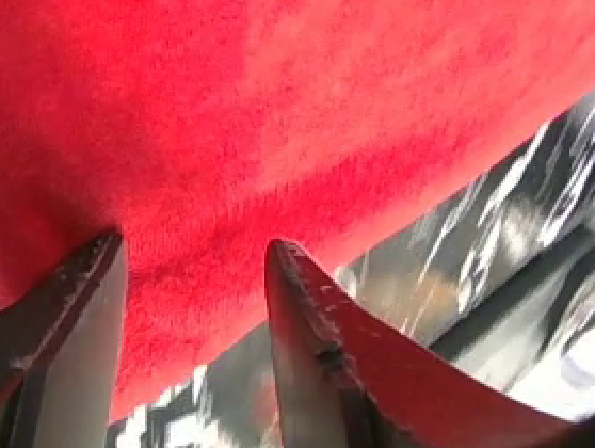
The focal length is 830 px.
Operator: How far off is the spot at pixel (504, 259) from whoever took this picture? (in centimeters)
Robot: 35.5 centimeters
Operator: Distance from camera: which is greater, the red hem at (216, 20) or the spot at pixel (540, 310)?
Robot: the spot at pixel (540, 310)
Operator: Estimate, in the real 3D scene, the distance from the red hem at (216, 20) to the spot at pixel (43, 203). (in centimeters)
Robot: 4.2 centimeters
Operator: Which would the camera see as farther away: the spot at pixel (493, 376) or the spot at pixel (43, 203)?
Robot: the spot at pixel (493, 376)
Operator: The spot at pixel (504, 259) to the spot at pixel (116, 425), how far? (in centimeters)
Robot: 20.3 centimeters
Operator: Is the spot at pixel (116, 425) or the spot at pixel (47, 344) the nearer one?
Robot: the spot at pixel (47, 344)
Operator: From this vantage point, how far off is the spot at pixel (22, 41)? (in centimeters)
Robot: 11.1 centimeters
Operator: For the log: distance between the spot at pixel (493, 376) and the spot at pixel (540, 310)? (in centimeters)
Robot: 4.2 centimeters
